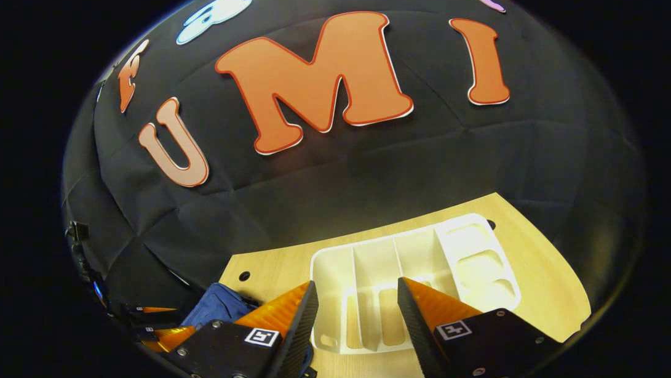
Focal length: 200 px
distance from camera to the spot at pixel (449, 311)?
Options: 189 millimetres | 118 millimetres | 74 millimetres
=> 74 millimetres
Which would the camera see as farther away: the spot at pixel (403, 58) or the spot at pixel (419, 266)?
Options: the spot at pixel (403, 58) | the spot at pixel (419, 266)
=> the spot at pixel (419, 266)
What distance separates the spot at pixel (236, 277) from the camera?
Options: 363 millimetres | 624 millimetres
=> 624 millimetres
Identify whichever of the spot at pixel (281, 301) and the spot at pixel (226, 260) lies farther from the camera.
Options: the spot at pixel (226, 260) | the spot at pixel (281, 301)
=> the spot at pixel (226, 260)
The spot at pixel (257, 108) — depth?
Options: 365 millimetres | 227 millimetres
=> 365 millimetres
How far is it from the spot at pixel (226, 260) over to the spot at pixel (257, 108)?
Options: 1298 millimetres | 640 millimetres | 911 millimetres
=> 640 millimetres
